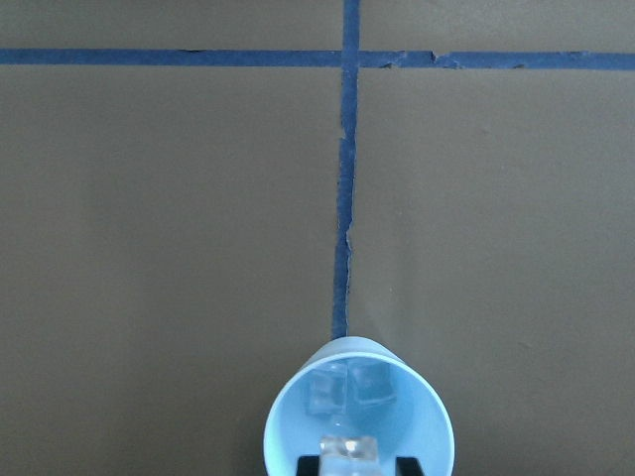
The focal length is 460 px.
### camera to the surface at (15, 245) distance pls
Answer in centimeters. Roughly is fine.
28 centimeters.

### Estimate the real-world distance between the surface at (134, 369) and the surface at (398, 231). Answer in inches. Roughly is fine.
7 inches.

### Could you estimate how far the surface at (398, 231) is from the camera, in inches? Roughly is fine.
11 inches.

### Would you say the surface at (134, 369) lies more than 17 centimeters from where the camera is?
Yes.

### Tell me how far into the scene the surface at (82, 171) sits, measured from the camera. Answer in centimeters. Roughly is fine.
28 centimeters.

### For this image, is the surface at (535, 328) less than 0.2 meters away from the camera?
No.

